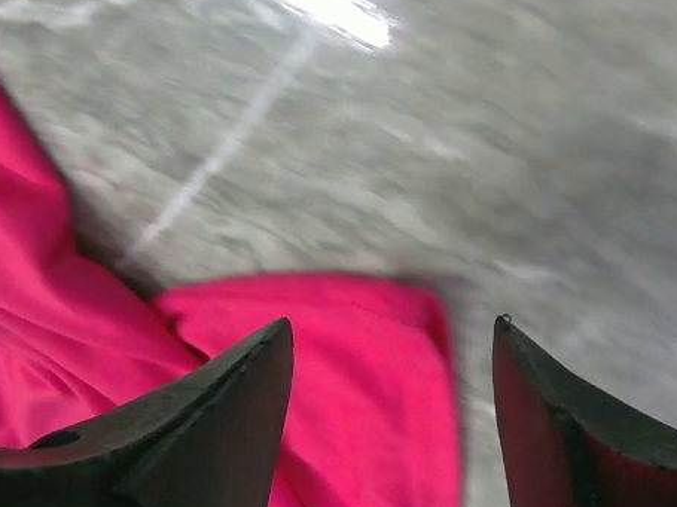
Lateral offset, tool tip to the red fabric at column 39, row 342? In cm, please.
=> 15.0 centimeters to the left
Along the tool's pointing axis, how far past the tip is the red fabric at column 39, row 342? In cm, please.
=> approximately 4.7 centimeters
